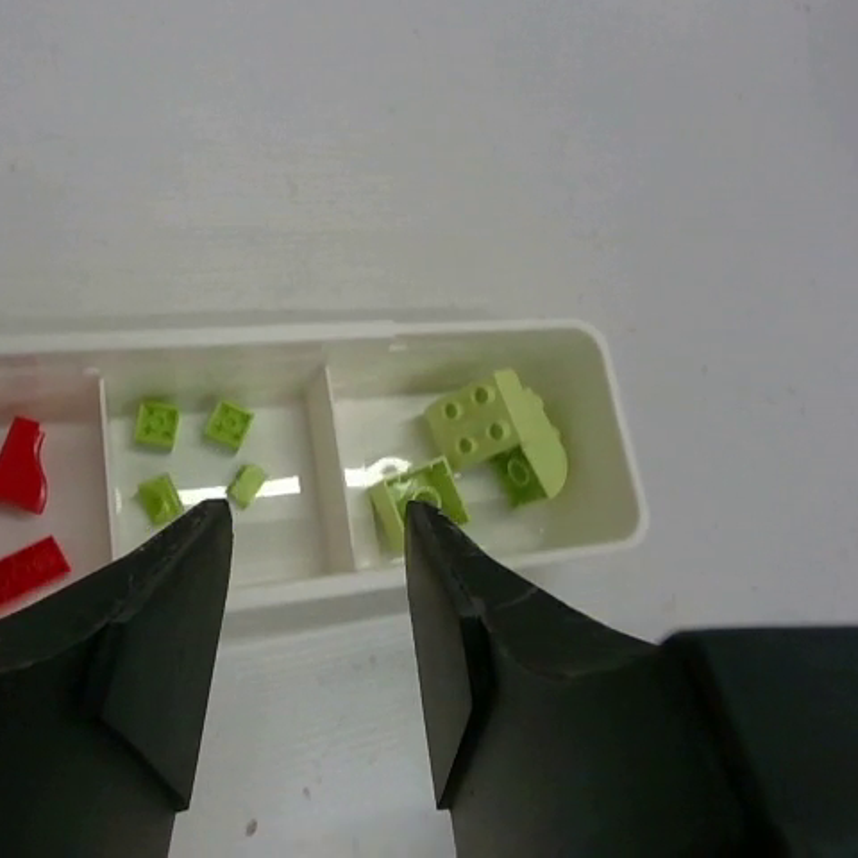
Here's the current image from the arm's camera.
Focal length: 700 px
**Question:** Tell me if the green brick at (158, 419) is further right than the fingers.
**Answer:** no

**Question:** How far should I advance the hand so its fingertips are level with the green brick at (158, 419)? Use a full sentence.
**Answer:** Along the gripper's pointing direction, the green brick at (158, 419) lies ahead of the fingertips by 4.1 inches.

